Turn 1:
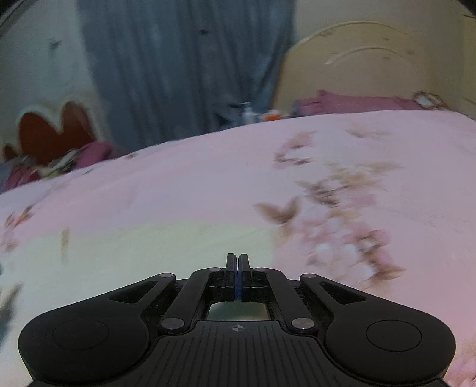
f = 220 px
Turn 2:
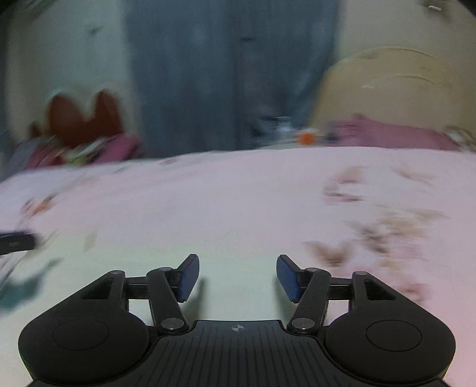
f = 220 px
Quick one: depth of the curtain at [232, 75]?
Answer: Approximately 114.5 centimeters.
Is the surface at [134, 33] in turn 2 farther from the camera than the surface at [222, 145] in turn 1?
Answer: Yes.
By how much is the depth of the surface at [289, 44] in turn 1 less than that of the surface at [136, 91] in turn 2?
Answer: 17.2 centimeters.
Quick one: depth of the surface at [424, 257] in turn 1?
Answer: Approximately 15.0 centimeters.
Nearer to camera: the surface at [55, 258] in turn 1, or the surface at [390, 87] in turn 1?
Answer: The surface at [55, 258] in turn 1.
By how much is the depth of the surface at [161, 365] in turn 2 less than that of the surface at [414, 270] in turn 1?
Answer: 10.4 centimeters.
